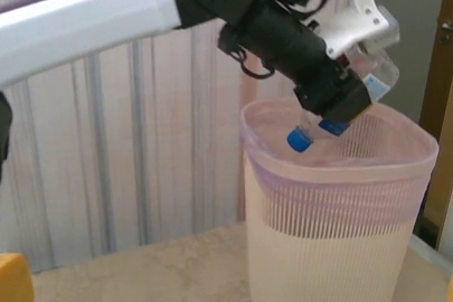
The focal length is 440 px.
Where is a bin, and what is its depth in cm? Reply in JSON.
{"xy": [340, 233], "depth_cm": 53.5}
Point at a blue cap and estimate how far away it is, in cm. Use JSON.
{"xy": [298, 140], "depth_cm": 57.0}
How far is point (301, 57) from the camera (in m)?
0.456
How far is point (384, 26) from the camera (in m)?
0.452
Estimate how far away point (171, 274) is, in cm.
76.3
